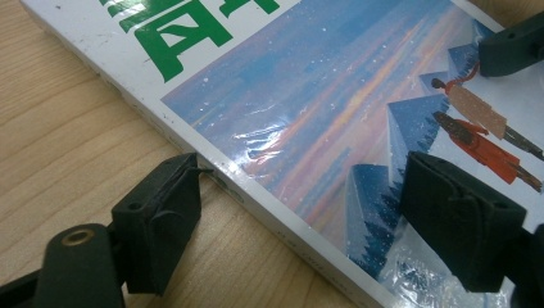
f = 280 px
<question>Find the real distance, not the image one, between the surface at (504, 112) and the surface at (280, 145).
A: 74 millimeters
B: 119 millimeters</question>
<answer>B</answer>
<question>Distance of the surface at (465, 94) relative to the surface at (90, 111)?
A: 172 millimeters
B: 300 millimeters</question>
<answer>A</answer>
<question>Depth of the surface at (117, 103) from the viewer?
A: 190 millimeters
B: 115 millimeters
C: 314 millimeters
D: 518 millimeters</question>
<answer>B</answer>
<question>Which is the more faraway one, the surface at (350, 257) or the surface at (504, 112)?
A: the surface at (504, 112)
B: the surface at (350, 257)</question>
<answer>A</answer>
<question>The surface at (258, 239) is how far from the camera?
A: 103 millimeters
B: 162 millimeters
C: 42 millimeters
D: 66 millimeters</question>
<answer>A</answer>
